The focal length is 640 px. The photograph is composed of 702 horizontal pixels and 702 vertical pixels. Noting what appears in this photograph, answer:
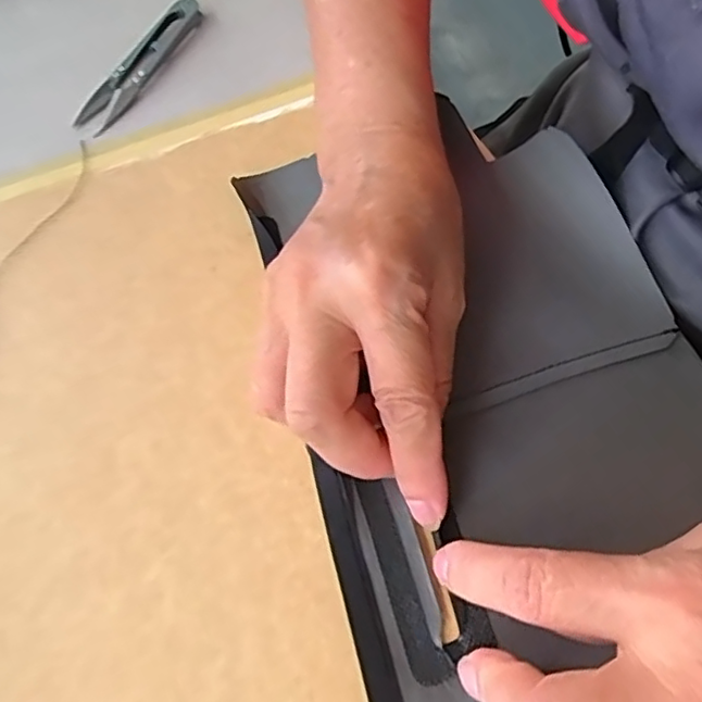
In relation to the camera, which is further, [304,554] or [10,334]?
[10,334]

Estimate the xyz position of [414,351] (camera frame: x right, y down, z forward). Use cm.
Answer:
(2.2, -0.1, 21.2)

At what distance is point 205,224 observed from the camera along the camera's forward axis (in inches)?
12.30

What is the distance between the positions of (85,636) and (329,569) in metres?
0.08

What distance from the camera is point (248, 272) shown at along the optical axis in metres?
0.30

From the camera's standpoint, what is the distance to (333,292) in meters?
0.21

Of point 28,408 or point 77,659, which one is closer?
point 77,659

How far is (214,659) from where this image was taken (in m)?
0.24

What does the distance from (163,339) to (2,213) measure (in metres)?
0.11

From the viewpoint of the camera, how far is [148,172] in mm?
328

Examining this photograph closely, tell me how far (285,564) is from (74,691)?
0.241 ft

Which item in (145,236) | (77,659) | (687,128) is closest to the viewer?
(687,128)

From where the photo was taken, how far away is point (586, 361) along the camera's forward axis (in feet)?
0.84

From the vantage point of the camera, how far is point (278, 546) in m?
0.25

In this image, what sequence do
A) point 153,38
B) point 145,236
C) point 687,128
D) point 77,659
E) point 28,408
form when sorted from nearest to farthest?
point 687,128, point 77,659, point 28,408, point 145,236, point 153,38

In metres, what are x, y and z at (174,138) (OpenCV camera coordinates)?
(-0.090, -0.112, 0.333)

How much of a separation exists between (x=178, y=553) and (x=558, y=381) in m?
0.16

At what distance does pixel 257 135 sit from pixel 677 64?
213 millimetres

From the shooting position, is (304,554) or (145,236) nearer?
(304,554)

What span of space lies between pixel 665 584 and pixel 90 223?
283mm

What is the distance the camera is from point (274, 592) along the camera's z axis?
0.24m

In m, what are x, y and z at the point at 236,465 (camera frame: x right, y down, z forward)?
(-0.042, 0.041, 0.262)

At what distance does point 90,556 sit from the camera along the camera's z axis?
25.4 cm
